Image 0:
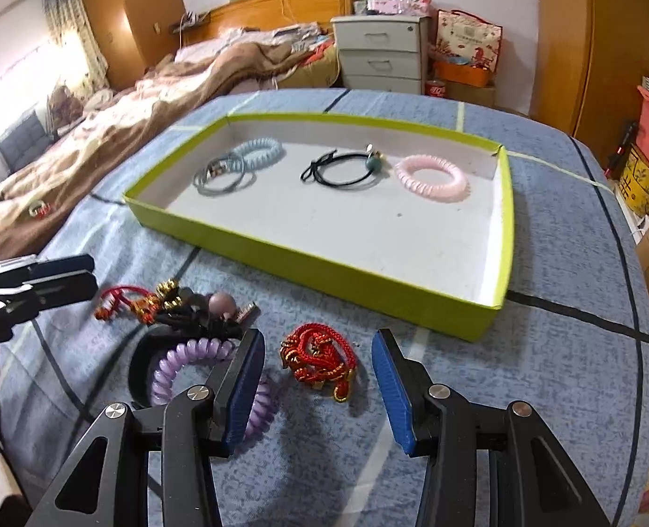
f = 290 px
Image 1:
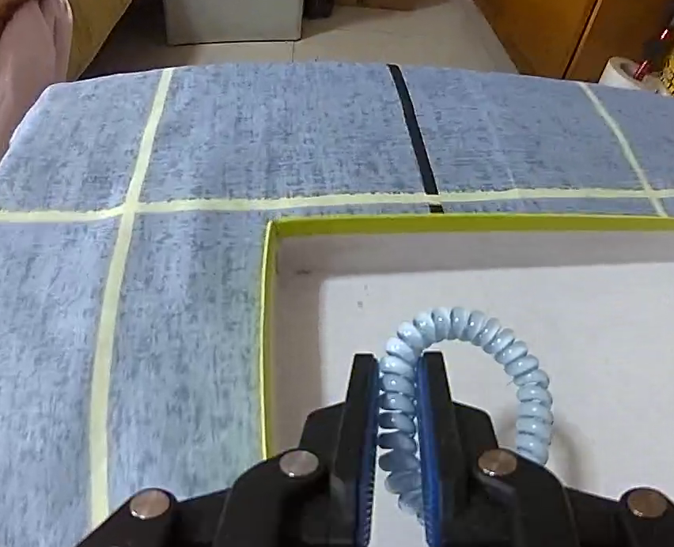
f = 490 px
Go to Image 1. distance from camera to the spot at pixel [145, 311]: 19.9 cm
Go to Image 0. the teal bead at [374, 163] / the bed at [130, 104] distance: 145.1 cm
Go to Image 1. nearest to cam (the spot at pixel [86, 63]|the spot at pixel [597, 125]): the spot at pixel [597, 125]
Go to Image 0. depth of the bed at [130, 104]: 101.3 cm
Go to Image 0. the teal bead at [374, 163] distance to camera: 20.7 cm
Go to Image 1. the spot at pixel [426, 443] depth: 8.4 cm
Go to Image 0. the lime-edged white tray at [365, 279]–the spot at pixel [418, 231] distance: 6.9 cm
